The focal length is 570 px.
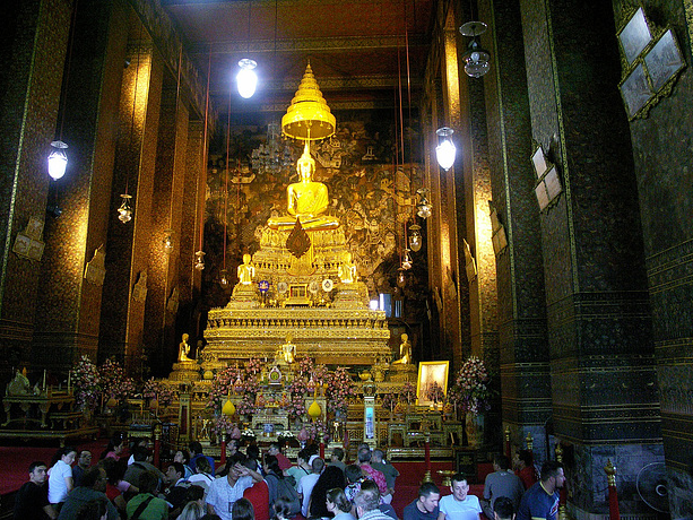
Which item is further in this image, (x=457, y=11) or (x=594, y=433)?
(x=457, y=11)

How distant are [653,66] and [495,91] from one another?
4.21 m

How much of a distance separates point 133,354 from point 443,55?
30.6 ft

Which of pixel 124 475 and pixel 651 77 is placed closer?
pixel 651 77

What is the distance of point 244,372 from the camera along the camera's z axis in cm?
997

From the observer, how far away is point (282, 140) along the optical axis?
18730 mm

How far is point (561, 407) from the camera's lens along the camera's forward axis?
5404 mm

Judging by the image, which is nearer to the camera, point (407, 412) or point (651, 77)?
point (651, 77)

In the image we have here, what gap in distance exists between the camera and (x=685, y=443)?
137 inches

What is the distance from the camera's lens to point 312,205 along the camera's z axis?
1592cm

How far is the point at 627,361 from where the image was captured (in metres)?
4.87

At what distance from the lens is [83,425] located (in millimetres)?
8684

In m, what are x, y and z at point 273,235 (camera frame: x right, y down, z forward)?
(-2.02, -0.67, 15.66)

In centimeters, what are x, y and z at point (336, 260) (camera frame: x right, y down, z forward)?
(-27, 2, 1520)

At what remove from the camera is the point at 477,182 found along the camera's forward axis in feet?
30.3

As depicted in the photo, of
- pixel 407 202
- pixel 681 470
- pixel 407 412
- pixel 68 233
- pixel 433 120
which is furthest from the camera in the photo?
pixel 407 202

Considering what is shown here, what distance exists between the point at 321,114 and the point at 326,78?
3657 mm

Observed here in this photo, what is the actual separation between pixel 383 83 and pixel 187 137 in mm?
6404

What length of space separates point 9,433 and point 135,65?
8990 millimetres

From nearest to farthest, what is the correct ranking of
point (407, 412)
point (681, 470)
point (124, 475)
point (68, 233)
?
point (681, 470) → point (124, 475) → point (407, 412) → point (68, 233)

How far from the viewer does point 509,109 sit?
25.0ft

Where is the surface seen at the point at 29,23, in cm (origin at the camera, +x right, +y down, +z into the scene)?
(-471, -352, 850)

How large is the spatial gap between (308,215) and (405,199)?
142 inches
